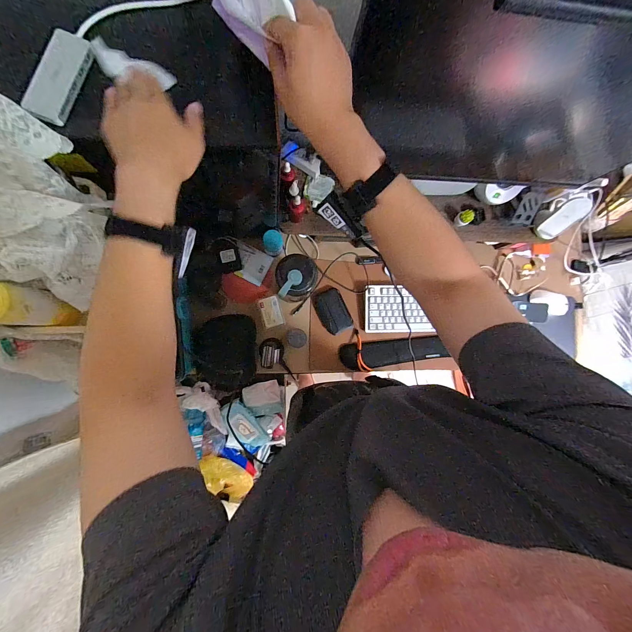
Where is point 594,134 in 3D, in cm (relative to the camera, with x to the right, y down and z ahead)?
(83.1, -54.1, 84.3)

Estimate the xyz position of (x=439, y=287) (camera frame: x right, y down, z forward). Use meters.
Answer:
(0.148, -0.034, 0.339)

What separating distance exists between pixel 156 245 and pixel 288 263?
12.69 inches

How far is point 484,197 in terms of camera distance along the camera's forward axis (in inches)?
28.60

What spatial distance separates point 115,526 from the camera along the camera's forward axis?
0.735ft

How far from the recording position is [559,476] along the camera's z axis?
198 mm

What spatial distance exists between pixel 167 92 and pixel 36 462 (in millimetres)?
621

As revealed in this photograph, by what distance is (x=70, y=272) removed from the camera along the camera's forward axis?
32.0 cm

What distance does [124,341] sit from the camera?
28.1 centimetres

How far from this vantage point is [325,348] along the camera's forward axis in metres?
0.789

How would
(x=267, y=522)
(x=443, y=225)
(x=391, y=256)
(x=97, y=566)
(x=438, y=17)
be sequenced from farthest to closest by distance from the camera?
(x=438, y=17)
(x=391, y=256)
(x=443, y=225)
(x=267, y=522)
(x=97, y=566)

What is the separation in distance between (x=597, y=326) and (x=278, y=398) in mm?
1099

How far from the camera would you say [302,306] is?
2.587 ft

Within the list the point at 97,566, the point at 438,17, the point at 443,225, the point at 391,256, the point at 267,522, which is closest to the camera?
the point at 97,566

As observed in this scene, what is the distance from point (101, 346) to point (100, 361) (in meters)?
0.015

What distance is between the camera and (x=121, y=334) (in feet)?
0.915

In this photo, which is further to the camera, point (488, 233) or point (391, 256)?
point (488, 233)

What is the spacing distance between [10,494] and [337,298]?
0.718m

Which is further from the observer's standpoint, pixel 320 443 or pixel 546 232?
pixel 546 232

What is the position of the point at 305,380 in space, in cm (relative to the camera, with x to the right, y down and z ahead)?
(-5.5, 32.2, 141.5)

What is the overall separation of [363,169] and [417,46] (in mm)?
833

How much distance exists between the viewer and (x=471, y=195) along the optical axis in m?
0.756
